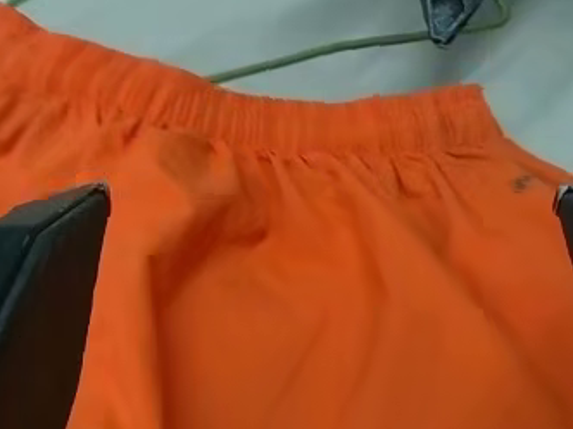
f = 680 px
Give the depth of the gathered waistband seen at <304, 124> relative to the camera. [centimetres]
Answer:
28.6 centimetres
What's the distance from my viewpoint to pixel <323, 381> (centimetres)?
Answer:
21.2 centimetres
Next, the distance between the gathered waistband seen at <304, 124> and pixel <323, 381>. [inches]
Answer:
4.6 inches
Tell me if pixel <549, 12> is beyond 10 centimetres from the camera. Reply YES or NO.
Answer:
YES
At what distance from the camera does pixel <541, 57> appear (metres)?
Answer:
0.320 metres
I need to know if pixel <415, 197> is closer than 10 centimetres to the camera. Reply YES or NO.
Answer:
NO
